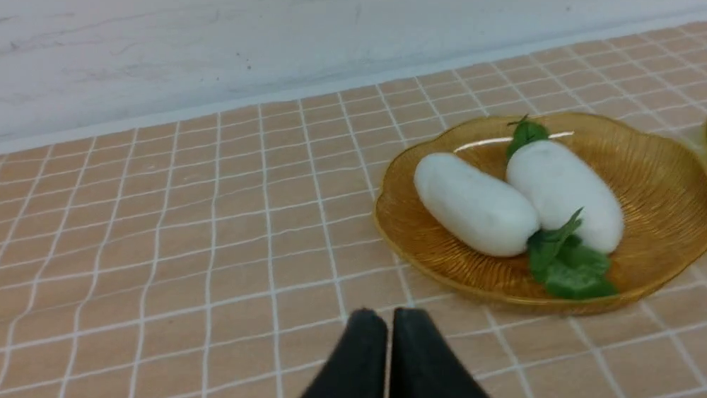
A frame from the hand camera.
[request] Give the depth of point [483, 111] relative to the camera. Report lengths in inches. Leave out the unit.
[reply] 26
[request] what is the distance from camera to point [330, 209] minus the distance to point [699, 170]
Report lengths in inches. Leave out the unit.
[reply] 4
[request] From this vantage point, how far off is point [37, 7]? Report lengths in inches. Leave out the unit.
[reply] 28
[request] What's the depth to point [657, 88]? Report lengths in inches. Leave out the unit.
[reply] 26
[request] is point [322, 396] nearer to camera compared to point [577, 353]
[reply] yes
